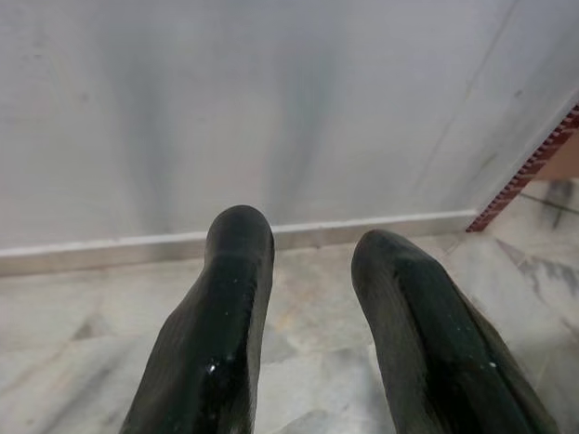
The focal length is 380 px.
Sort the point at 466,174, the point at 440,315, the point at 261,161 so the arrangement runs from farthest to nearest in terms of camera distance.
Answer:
1. the point at 466,174
2. the point at 261,161
3. the point at 440,315

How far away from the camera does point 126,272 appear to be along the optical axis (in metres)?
0.871

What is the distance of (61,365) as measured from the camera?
2.509 feet

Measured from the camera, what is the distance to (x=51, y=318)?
2.631ft

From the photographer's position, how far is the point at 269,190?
835 millimetres

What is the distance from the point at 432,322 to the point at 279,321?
0.842 metres

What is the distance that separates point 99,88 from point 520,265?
1167 millimetres

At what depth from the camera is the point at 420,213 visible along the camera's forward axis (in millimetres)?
1043

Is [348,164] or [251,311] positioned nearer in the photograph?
[251,311]

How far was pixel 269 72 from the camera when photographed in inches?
24.51

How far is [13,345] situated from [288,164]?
0.669m

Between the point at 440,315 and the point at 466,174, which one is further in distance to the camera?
the point at 466,174

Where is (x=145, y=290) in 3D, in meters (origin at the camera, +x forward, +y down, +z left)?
(0.856, 0.164, 0.323)

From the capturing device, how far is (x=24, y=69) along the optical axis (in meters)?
0.532

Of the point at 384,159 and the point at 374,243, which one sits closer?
the point at 374,243

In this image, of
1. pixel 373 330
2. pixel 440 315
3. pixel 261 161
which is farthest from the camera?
pixel 261 161

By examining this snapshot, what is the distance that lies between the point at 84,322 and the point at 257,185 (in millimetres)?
468

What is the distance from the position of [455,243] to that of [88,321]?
0.985 meters

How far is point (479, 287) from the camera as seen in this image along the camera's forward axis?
104.4 centimetres

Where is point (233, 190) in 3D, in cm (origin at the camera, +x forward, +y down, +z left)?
(81.1, -5.6, 11.8)

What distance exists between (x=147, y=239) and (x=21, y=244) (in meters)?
0.247

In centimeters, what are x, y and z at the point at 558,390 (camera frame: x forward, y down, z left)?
(88.6, 40.4, -62.5)

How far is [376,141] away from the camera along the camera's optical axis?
80.5cm
